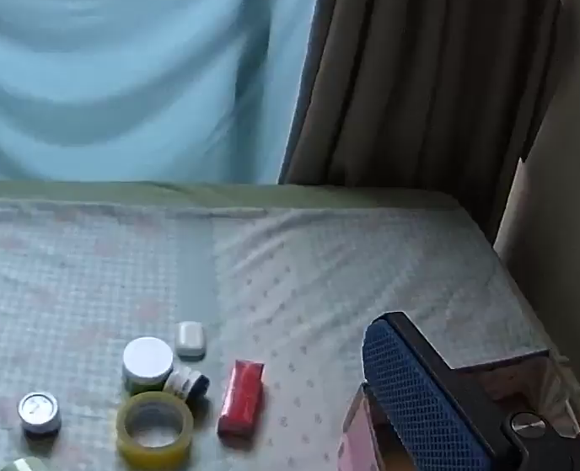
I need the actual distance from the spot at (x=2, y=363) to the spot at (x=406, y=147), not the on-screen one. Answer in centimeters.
Around 94.9 centimeters

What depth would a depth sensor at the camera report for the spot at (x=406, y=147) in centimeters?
Around 118.7 centimeters

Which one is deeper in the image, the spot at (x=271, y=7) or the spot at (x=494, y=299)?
The spot at (x=271, y=7)

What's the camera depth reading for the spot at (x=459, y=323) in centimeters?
Around 87.2 centimeters

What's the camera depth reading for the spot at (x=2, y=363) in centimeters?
Around 65.3 centimeters

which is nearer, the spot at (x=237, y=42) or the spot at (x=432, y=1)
The spot at (x=432, y=1)

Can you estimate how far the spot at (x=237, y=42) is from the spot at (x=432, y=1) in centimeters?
Around 46.4 centimeters

